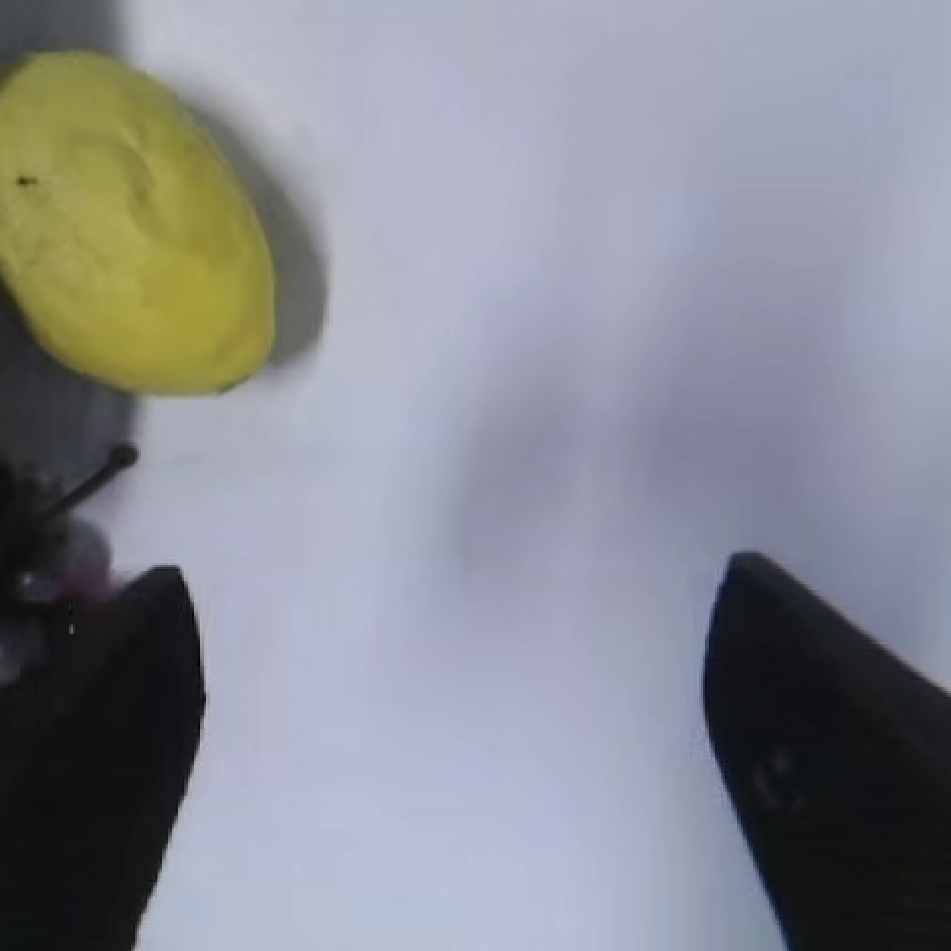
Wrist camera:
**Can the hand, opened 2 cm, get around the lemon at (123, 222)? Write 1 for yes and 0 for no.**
0

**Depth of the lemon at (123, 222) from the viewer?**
I'd say 19.5 cm.

